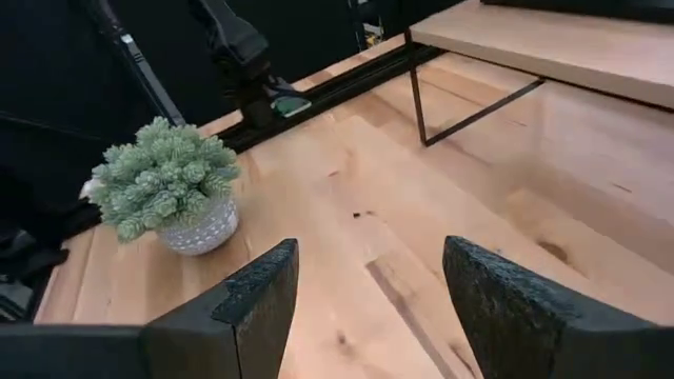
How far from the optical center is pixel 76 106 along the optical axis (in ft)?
3.626

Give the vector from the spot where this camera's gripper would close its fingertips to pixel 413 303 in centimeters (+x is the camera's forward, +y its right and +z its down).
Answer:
(17.3, 5.2, 7.5)

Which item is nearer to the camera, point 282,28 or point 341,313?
point 341,313

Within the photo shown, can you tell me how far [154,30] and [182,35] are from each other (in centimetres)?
8.6

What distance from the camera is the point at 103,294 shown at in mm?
410

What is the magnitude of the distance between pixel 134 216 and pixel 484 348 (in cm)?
34.6

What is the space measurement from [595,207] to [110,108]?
1.351 meters

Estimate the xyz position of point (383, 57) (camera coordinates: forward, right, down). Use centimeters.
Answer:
(65.4, 8.8, -25.7)

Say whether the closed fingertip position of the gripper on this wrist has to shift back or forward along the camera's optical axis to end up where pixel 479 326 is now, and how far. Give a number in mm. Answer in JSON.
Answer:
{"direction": "back", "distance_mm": 25}

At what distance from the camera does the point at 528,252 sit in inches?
11.27

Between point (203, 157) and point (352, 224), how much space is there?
174 millimetres

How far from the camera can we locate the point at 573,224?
0.293 m

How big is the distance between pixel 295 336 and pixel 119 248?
1.077 feet

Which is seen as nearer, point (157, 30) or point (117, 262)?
point (117, 262)

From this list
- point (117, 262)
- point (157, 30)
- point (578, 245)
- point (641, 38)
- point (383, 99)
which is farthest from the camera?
point (157, 30)

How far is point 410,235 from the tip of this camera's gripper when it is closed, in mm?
238

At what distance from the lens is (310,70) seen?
140.7 cm

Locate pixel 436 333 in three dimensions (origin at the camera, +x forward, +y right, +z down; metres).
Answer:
(0.258, 0.075, 0.108)

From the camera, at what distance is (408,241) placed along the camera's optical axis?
33.3cm

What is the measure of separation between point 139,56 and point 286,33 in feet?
1.713

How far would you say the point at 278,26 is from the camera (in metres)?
1.275

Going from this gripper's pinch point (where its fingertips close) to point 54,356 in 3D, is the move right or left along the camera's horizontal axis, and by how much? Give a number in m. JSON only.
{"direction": "left", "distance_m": 0.040}

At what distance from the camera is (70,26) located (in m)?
1.002

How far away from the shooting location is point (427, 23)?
34.2 centimetres

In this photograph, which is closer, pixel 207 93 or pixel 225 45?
pixel 225 45

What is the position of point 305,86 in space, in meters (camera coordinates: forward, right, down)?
(0.706, -0.067, -0.216)

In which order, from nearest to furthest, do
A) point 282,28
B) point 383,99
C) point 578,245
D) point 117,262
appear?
point 578,245 → point 117,262 → point 383,99 → point 282,28
